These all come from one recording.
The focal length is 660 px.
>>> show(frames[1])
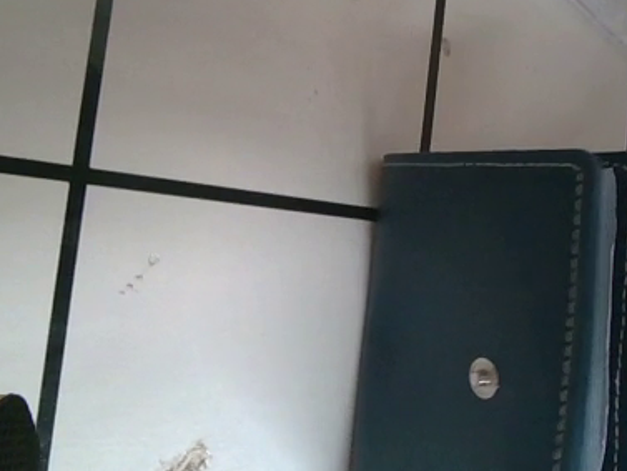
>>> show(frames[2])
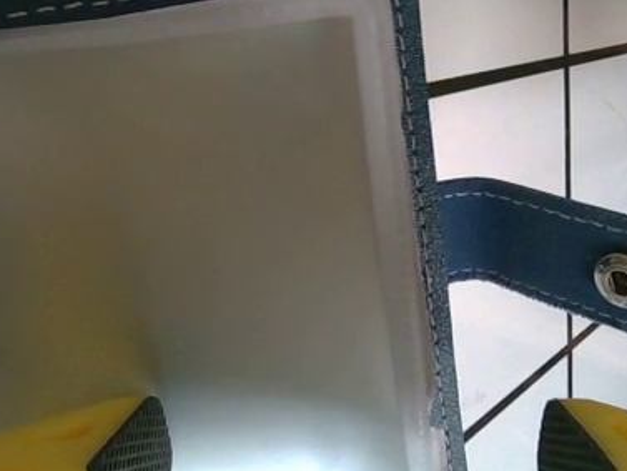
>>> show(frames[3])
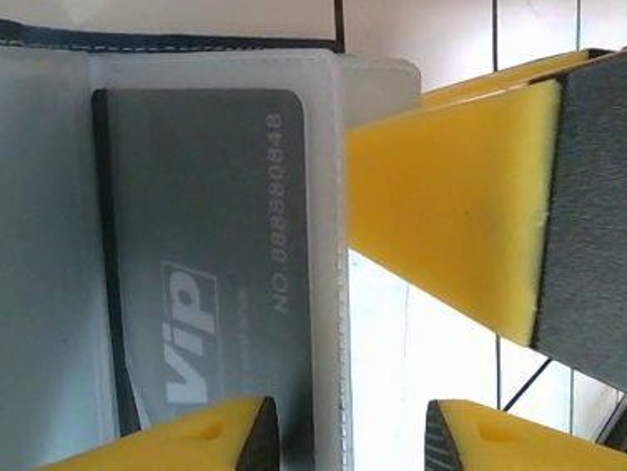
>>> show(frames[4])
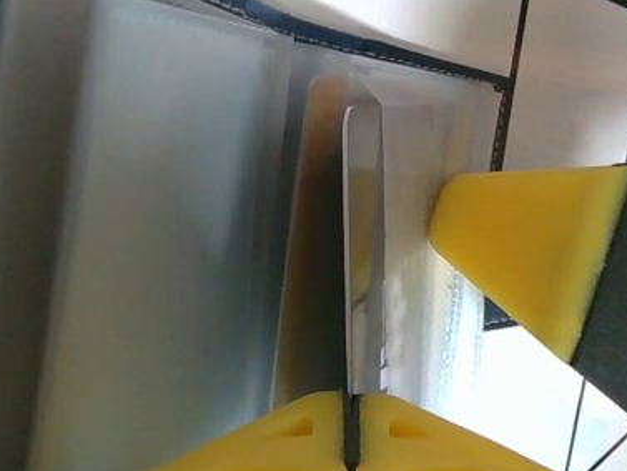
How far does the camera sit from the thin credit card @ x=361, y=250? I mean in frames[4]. 12.3 cm
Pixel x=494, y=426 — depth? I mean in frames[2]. 20.3 cm
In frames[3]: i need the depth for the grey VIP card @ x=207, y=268 9.7 cm
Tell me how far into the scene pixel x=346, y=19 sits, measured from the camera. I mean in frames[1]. 18.7 cm
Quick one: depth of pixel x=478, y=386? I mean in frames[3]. 27.9 cm
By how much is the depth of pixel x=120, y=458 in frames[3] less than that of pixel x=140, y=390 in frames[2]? 2.1 cm
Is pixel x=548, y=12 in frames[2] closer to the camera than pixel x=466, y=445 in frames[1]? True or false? false
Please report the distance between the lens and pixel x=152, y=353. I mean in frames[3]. 11.1 cm
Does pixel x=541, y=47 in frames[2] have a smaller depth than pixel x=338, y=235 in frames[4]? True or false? false
